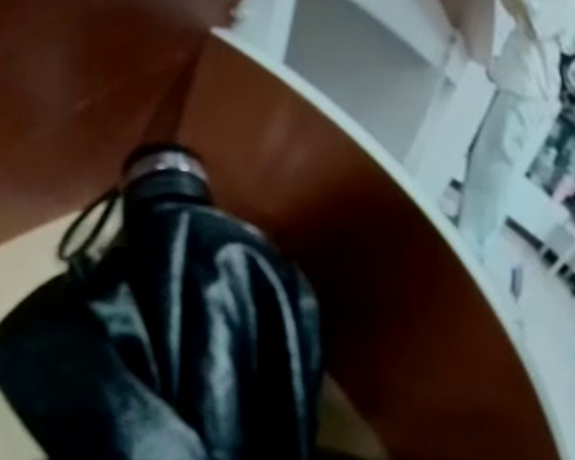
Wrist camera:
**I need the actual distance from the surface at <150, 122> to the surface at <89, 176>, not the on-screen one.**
Close to 0.041m.

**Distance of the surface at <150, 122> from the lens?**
Estimated at 0.135m.

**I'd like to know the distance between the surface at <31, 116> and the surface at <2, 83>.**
Straight line: 0.018m.

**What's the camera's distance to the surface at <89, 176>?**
0.124m or so.

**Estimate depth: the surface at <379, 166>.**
Approximately 0.115m.

